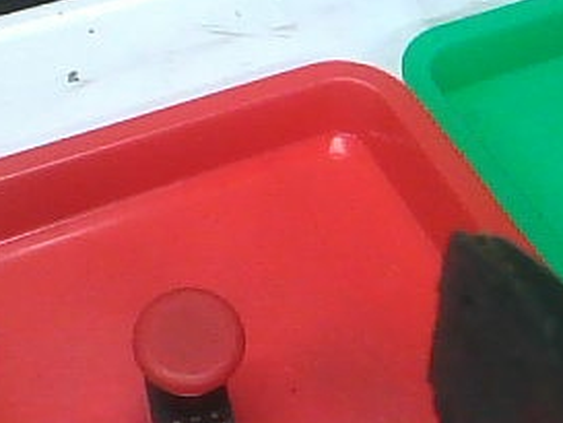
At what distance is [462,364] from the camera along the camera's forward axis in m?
0.110

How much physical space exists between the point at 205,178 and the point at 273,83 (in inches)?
2.23

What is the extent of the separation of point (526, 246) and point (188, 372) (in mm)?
168

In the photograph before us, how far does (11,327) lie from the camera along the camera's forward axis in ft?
1.422

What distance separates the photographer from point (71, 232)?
46.3 cm

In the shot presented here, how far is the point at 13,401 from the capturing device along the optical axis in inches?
16.33

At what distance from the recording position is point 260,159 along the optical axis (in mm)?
496

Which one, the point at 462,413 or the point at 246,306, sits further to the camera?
the point at 246,306

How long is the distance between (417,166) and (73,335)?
0.172 m

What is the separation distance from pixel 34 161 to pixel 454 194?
18.8cm

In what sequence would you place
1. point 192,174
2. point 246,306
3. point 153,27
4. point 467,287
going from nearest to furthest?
point 467,287 < point 246,306 < point 192,174 < point 153,27

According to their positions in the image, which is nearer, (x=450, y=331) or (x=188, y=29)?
(x=450, y=331)

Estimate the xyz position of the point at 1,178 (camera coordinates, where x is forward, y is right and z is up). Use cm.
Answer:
(44.3, -12.4, 1.4)

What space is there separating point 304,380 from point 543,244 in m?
0.117

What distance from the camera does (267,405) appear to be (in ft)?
1.384

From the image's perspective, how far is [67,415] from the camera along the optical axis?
412 millimetres

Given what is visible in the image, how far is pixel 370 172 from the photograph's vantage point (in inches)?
19.46

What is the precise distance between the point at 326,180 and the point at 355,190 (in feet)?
0.048

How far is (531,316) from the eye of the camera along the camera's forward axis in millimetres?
95

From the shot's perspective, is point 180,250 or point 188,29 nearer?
point 180,250

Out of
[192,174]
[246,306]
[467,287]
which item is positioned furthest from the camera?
[192,174]

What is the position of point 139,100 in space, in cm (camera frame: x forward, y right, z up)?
(51.8, -7.4, 5.7)

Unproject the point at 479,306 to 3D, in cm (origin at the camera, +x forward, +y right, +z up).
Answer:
(10.6, 2.0, -0.9)
